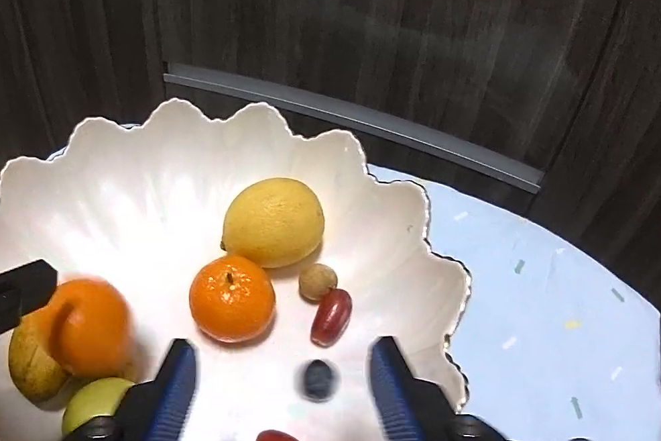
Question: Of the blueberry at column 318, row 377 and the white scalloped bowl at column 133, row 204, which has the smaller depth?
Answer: The blueberry is nearer.

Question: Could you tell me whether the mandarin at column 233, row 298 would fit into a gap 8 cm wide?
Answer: Yes

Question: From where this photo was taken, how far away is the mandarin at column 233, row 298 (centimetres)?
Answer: Around 20.9 cm.

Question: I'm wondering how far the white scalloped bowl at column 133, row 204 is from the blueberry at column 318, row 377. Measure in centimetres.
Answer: roughly 17.1 cm

